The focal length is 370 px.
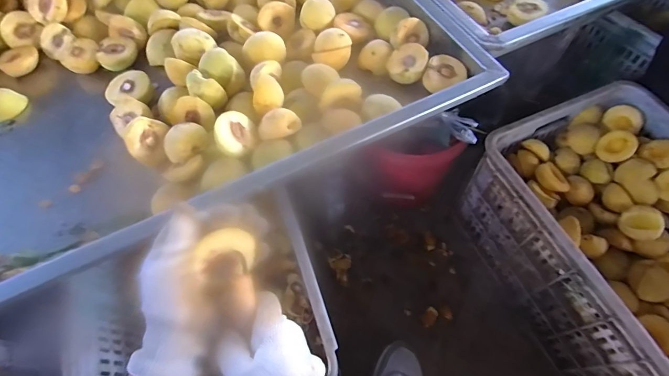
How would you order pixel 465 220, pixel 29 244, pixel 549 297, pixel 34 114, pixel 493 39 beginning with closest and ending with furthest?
1. pixel 29 244
2. pixel 493 39
3. pixel 34 114
4. pixel 549 297
5. pixel 465 220

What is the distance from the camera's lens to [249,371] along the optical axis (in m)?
0.273

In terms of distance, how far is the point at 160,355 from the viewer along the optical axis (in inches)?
10.81

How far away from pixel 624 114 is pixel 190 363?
2.839ft

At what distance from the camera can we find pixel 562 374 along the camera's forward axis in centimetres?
68.2

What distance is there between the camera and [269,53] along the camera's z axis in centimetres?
55.9

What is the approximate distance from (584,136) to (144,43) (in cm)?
82.5

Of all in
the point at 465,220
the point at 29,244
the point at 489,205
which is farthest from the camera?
the point at 465,220

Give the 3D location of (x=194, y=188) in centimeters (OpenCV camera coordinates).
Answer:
(-18.7, 0.0, 49.1)

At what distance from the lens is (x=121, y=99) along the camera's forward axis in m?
0.536

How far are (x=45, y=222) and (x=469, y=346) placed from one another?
74.9cm

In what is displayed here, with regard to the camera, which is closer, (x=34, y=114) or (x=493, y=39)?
(x=493, y=39)

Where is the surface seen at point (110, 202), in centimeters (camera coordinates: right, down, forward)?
(-30.1, 2.0, 49.3)

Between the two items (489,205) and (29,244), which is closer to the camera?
(29,244)

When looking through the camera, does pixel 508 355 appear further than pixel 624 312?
Yes

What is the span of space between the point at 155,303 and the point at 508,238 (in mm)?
666

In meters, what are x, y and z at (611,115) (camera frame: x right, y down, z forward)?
(0.556, -0.146, 0.739)

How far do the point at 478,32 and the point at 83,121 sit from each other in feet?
2.033

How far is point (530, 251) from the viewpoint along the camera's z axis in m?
0.666

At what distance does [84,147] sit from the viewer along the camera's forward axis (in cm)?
54.6

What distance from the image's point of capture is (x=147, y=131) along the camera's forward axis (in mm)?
486

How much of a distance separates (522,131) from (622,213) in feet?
0.727

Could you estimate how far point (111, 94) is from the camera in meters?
0.550
